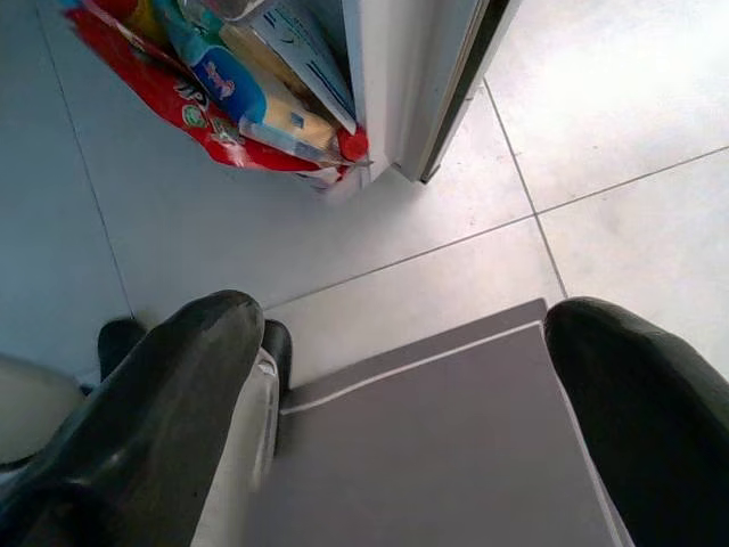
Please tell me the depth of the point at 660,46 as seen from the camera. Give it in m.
0.653

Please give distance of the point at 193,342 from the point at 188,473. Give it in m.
0.020

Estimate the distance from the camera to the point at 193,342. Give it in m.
0.074

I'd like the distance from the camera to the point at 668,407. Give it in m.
0.067

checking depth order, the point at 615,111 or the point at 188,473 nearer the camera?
point at 188,473

